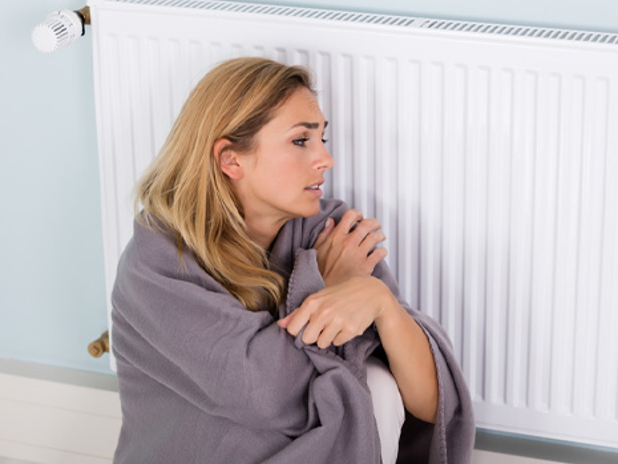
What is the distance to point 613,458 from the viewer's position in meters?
1.84

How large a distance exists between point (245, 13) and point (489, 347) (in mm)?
638

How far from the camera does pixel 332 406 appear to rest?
57.4 inches

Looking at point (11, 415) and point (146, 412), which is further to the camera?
point (11, 415)

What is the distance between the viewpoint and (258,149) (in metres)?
1.52

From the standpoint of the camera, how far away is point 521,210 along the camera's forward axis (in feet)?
5.38

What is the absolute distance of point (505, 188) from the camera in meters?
1.64

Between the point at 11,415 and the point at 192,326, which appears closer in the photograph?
the point at 192,326

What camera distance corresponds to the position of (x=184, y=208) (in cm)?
153

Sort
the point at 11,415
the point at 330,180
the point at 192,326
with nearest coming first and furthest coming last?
the point at 192,326 < the point at 330,180 < the point at 11,415

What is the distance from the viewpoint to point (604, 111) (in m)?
1.55

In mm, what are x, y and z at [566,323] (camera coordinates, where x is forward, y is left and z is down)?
(1677, -391, 139)

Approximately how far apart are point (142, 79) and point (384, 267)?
19.6 inches

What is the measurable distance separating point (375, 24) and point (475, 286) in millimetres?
427

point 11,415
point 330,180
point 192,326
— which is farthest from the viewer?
point 11,415

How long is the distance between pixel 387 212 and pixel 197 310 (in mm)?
389

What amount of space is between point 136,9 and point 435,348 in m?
0.69

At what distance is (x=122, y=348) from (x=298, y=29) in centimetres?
53

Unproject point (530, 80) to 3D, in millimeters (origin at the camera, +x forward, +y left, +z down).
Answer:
(1570, -316, -216)

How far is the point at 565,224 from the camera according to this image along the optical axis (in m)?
1.63

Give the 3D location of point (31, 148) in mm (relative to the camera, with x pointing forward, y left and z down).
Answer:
(1953, 488, -147)

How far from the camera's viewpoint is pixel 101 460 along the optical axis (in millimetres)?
2081
